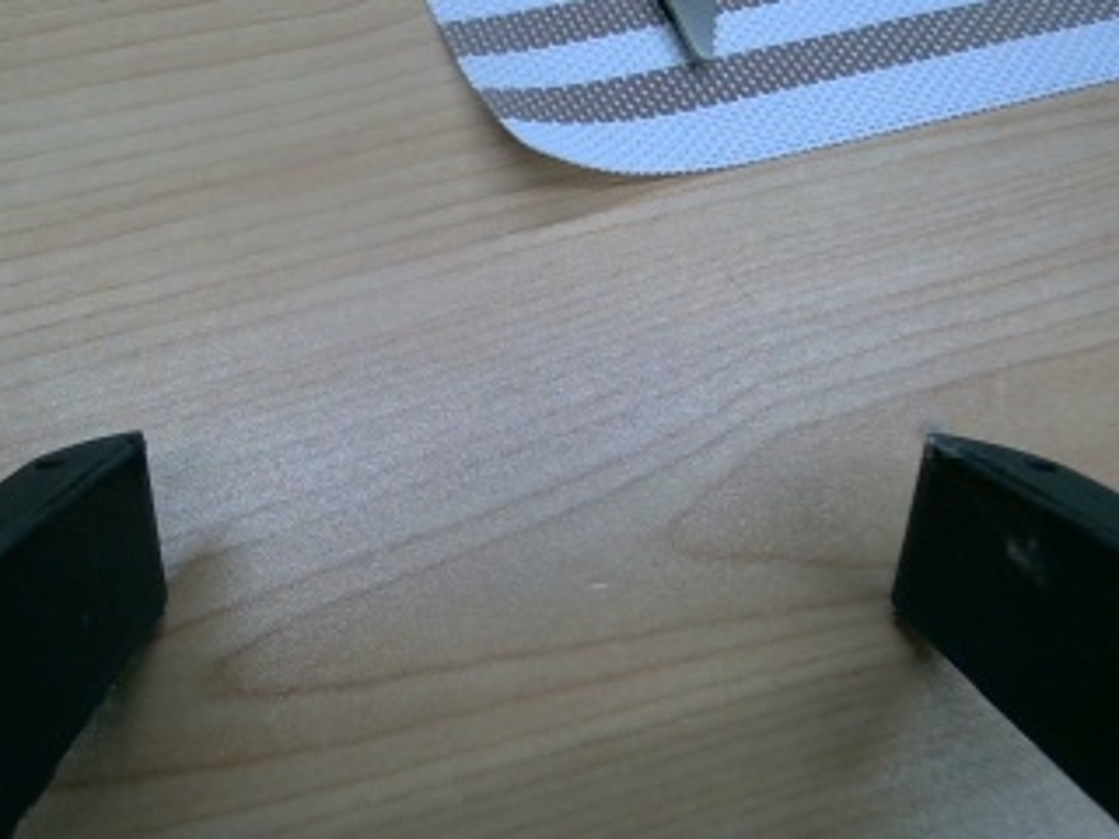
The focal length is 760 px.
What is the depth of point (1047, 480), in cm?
7.0
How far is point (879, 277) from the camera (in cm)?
11.8
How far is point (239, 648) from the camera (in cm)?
9.3
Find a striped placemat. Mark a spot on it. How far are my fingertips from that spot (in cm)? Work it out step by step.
Where the fingertips would meet: at (517, 471), depth ≈ 11.4 cm
Striped placemat: at (827, 89), depth ≈ 13.5 cm
Forward = object depth - fingertip depth = 13.5 - 11.4 = 2.1 cm
Right of the fingertips ≈ 5.8 cm
Down from the fingertips ≈ -6.7 cm
Distance = √(forward² + right² + down²) = √(2.1² + 5.8² + (-6.7)²) = 9.1 cm
